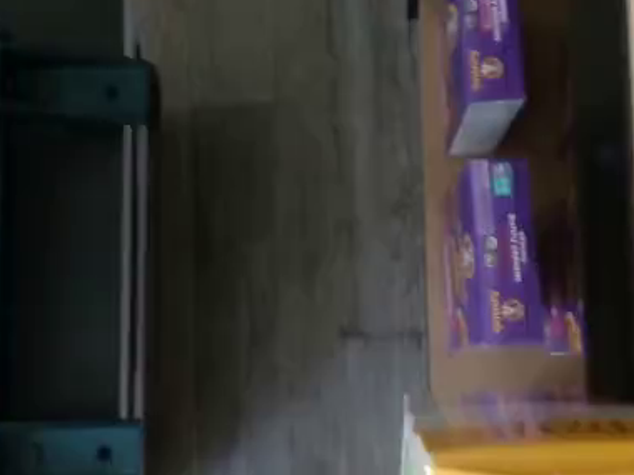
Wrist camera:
Query: Give me the direct distance from pixel (272, 40) to pixel (464, 104).
a) 0.207 metres b) 0.336 metres
Result: b
Query: Find the real distance, not the image one, between pixel (342, 142) and pixel (316, 264).
a) 0.067 metres b) 0.130 metres
Result: b
Query: Pixel (464, 104) and pixel (222, 274): which is further from the camera?
a) pixel (222, 274) b) pixel (464, 104)
Result: a
Query: Pixel (316, 264) is how far from the camera?
a) 0.265 metres b) 1.991 metres c) 1.017 metres d) 0.519 metres
Result: c
Query: Depth to pixel (342, 142), please.
a) 4.043 metres b) 7.988 metres c) 2.047 metres d) 1.036 metres
Result: d
Query: Guess how far pixel (269, 105) is from the lens.
a) 4.157 metres b) 1.042 metres c) 2.621 metres d) 1.652 metres
Result: b
